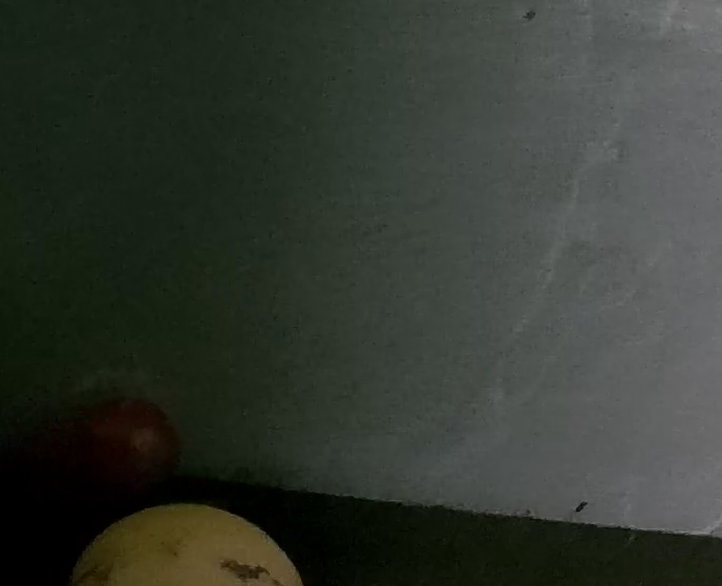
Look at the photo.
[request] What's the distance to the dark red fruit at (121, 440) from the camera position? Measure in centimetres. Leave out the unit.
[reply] 18.6
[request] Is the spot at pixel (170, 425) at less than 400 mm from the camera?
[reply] Yes.
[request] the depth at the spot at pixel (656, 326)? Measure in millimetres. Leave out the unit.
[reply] 183
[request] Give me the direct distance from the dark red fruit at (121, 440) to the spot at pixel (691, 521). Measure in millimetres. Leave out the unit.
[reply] 167
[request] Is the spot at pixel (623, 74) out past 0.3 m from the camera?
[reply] No.
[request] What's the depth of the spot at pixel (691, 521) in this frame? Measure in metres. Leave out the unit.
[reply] 0.213
